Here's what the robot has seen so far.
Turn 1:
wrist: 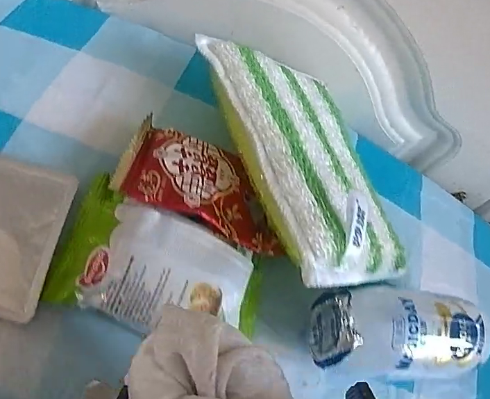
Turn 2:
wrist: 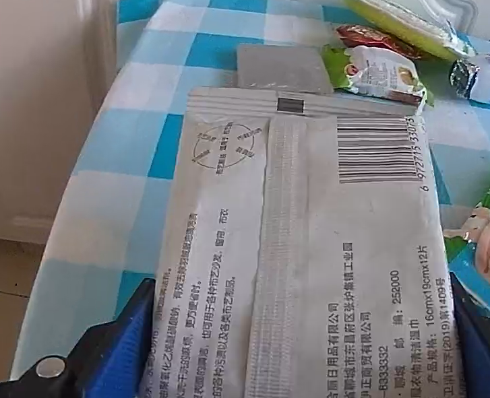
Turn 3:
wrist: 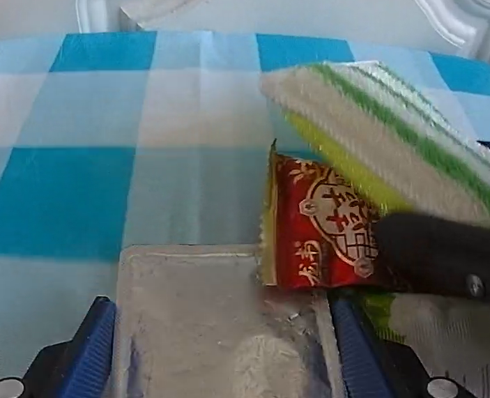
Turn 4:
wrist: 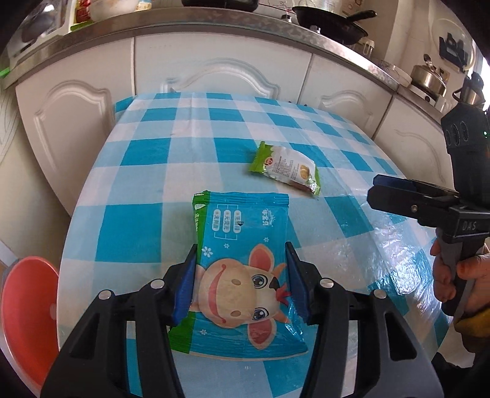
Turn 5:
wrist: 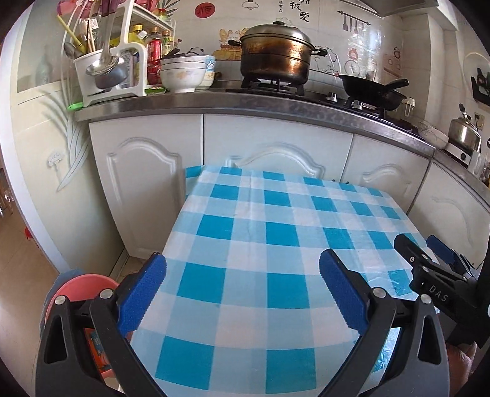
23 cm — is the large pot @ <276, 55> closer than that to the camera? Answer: Nope
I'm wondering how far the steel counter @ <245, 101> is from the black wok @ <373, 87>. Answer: Looks like 51.5 cm.
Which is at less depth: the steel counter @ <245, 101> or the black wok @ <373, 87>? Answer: The nearer one is the steel counter.
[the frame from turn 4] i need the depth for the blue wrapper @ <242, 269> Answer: The depth is 10.4 cm.
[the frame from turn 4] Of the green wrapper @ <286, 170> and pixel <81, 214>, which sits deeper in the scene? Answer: The green wrapper @ <286, 170>, I'd say.
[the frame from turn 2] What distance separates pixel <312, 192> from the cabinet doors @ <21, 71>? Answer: About 48.3 cm.
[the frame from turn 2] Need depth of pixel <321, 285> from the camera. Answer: The camera is 10.2 cm from pixel <321, 285>.
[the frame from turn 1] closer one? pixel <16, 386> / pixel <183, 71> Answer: Pixel <16, 386> is in front.
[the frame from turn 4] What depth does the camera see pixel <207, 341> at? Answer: Roughly 7.6 cm.
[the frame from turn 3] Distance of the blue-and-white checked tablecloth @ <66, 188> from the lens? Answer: The depth is 15.6 cm.
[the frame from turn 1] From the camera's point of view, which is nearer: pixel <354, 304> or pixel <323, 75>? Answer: Going with pixel <354, 304>.
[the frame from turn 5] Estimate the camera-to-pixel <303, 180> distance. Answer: Around 50.5 cm.
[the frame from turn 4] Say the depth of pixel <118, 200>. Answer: 14.6 cm from the camera.
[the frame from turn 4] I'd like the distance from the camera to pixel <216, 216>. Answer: Depth: 12.7 cm.
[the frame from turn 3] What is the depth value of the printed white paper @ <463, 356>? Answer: Its depth is about 10.7 cm.
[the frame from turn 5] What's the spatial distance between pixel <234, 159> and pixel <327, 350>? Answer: 47.1 cm
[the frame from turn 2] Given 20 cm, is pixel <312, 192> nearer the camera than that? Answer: Yep
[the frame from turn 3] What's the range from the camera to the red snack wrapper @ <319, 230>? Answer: 12.7 cm or so.
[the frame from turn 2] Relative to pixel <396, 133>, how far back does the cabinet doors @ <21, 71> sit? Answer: My estimate is 33.0 cm.
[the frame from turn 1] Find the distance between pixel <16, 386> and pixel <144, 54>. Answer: I get 18.1 cm.
